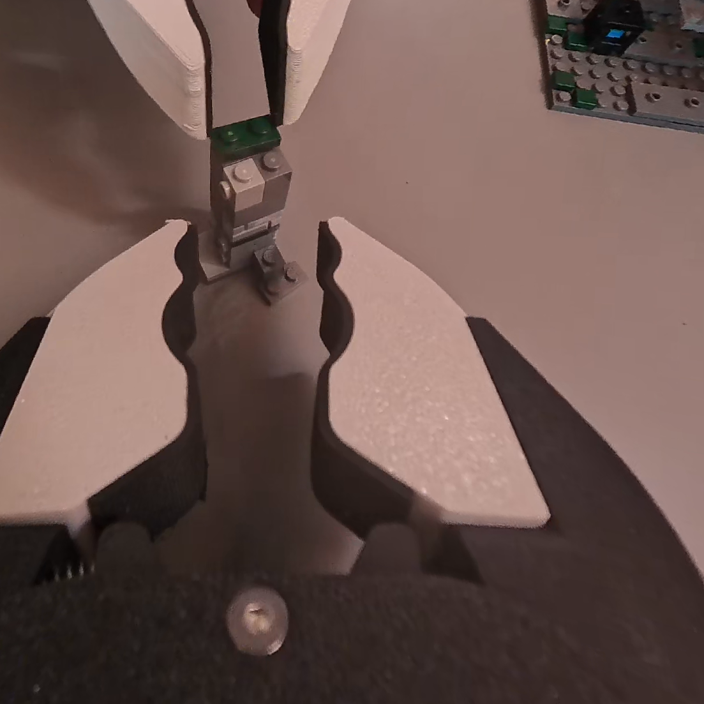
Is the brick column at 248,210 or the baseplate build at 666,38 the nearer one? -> the brick column
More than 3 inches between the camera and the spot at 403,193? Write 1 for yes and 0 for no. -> 1
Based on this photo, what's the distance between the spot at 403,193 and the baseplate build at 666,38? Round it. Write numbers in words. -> six inches
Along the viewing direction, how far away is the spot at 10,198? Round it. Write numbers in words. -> six inches
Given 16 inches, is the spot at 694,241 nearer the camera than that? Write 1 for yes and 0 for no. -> 1
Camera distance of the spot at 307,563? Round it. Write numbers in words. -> six inches
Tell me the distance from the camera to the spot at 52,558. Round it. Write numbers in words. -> two inches
